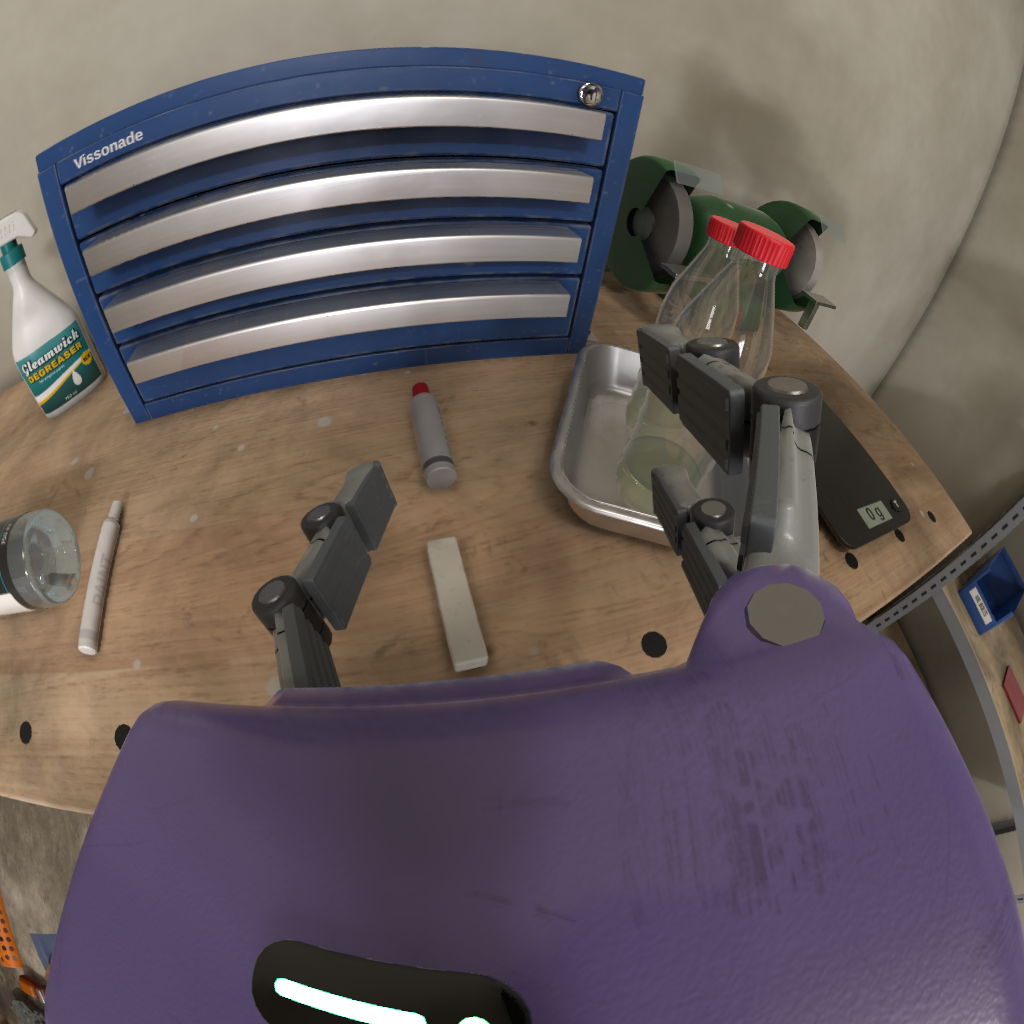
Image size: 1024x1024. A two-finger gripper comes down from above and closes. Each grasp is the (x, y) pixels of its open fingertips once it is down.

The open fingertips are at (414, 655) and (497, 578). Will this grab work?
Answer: Yes

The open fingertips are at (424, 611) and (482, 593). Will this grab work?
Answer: Yes

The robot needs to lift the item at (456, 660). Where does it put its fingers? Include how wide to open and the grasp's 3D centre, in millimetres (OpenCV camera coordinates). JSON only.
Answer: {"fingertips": [[421, 611], [487, 598]], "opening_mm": 42, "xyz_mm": [-36, 58, 264]}

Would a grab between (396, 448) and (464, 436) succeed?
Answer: Yes

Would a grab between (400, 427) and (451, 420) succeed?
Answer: Yes

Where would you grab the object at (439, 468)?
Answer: [[401, 439], [456, 431]]

